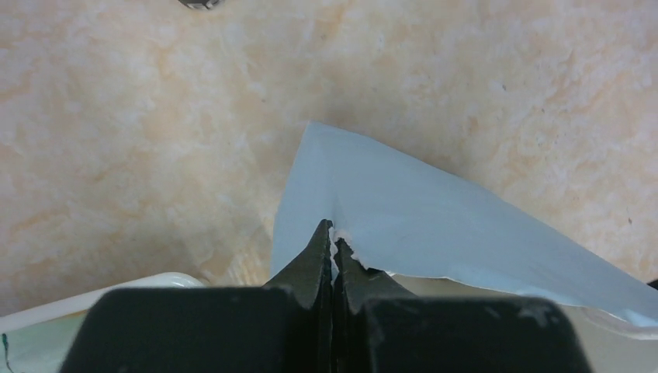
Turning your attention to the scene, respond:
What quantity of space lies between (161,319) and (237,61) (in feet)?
1.307

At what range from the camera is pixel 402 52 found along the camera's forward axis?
39.2 cm

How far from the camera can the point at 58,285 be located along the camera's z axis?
0.397 m

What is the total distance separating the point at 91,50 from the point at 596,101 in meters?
0.600

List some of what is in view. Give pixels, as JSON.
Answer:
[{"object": "paper bag", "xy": [420, 218]}]

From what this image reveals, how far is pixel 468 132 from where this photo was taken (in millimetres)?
403

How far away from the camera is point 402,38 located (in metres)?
0.391

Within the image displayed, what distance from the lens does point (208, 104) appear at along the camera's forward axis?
38.8 cm

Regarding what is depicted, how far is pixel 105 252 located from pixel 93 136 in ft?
0.449

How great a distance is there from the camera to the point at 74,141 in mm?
384

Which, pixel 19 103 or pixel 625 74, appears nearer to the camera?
pixel 19 103

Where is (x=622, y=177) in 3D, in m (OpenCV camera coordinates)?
(0.362, -0.011, 0.416)

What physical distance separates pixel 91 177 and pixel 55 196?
0.156ft

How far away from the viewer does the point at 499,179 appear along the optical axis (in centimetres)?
41.0

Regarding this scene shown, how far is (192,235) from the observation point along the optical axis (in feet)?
1.310

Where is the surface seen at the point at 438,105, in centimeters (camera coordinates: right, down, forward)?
(12.4, -9.7, 39.9)
